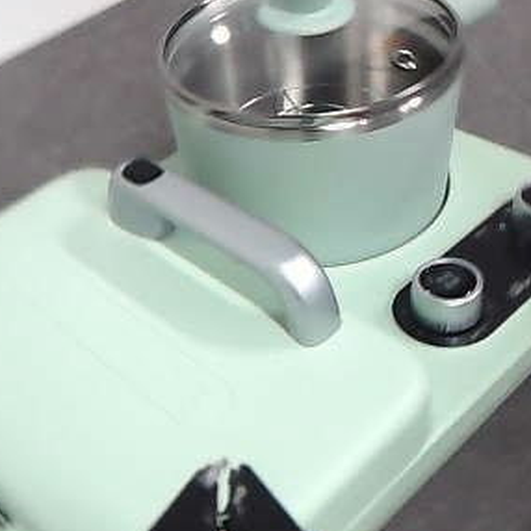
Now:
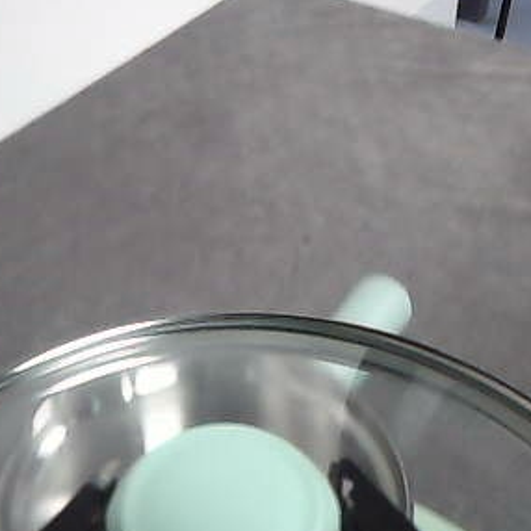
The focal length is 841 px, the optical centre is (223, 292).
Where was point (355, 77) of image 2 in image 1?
out of view
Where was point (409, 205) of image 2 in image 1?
out of view
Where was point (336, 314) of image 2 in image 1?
out of view
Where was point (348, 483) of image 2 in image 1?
on the gripper
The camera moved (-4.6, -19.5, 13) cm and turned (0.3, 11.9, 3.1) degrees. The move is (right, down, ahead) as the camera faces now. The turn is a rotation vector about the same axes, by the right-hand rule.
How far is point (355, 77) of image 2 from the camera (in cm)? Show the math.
Same point in image 1: out of view, so can't triangulate
Estimated depth ≈ 79.4 cm
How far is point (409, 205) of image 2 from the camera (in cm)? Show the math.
Same point in image 1: out of view, so can't triangulate
Estimated depth ≈ 65.7 cm
